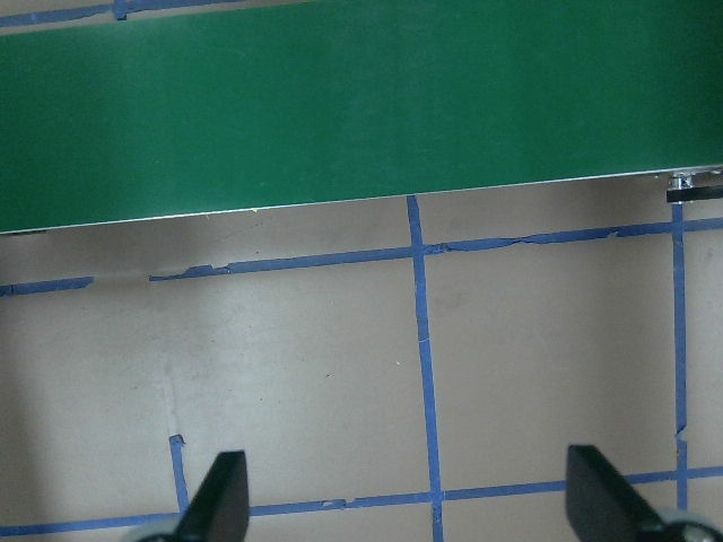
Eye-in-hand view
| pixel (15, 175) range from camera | 40.9 cm |
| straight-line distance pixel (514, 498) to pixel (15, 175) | 52.7 cm |
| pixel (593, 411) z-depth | 50.1 cm |
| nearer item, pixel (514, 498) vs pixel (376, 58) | Pixel (376, 58) |
